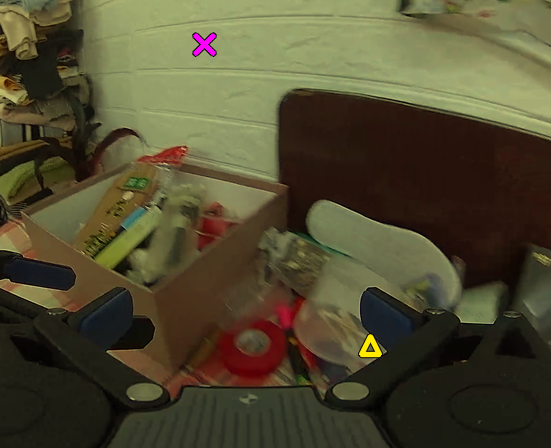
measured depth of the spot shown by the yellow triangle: 35.6 cm
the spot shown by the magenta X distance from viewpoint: 47.2 cm
